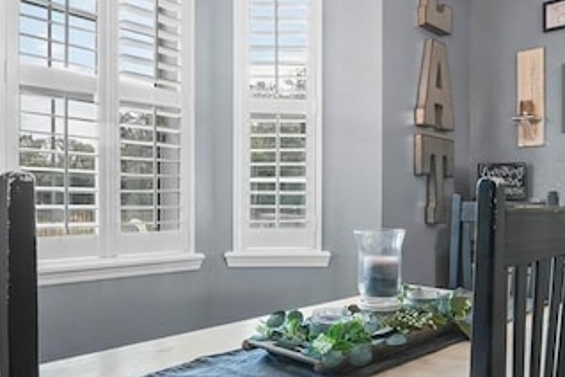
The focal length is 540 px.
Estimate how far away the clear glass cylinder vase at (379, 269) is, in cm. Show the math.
Edge pixels: (379, 228), (379, 309)
Real span ~ 27.3 cm
Span in pixels = 309 - 228 = 81 px
Depth = focal length * real span / span in pixels = 540 * 27.3 / 81 = 182.0 cm
